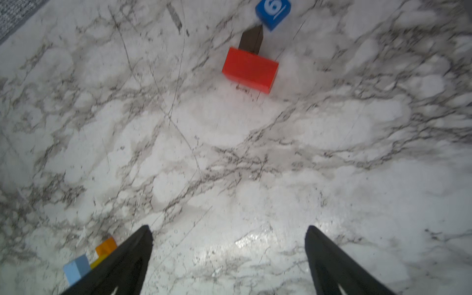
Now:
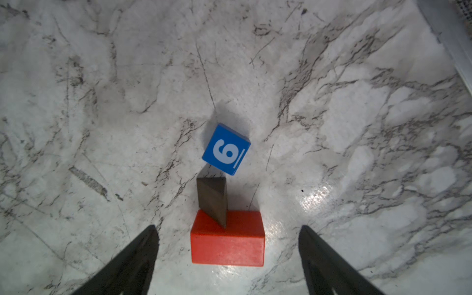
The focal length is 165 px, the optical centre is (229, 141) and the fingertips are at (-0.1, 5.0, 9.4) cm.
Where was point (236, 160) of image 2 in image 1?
[277, 13]
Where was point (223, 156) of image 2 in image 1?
[269, 8]
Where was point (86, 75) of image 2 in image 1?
out of view
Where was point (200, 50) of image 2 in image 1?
out of view
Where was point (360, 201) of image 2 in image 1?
[357, 86]
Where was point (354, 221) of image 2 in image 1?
[347, 102]
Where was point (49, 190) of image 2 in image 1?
[148, 16]
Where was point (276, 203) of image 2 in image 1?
[291, 68]
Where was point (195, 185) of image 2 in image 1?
[240, 37]
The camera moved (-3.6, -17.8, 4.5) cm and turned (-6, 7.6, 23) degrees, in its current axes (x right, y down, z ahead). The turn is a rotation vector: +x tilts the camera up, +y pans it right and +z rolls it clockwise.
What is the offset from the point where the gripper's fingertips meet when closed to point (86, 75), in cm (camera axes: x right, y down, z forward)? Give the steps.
Same point in image 1: out of view, so can't triangulate
Depth ≈ 13.9 cm
Right of the camera ≈ -12.1 cm
Down from the camera ≈ -5.3 cm
From the fingertips = (right, down, depth) - fingertips = (-12.1, -5.3, 13.9) - (-0.1, 5.0, 9.4) = (-12.0, -10.3, 4.5) cm
Between the fingers? no
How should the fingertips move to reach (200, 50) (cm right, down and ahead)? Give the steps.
Same point in image 1: out of view, so can't triangulate
Depth ≈ 13.0 cm
Right of the camera ≈ -2.2 cm
Down from the camera ≈ -6.7 cm
From the fingertips = (right, down, depth) - fingertips = (-2.2, -6.7, 13.0) - (-0.1, 5.0, 9.4) = (-2.1, -11.7, 3.6) cm
Between the fingers? no
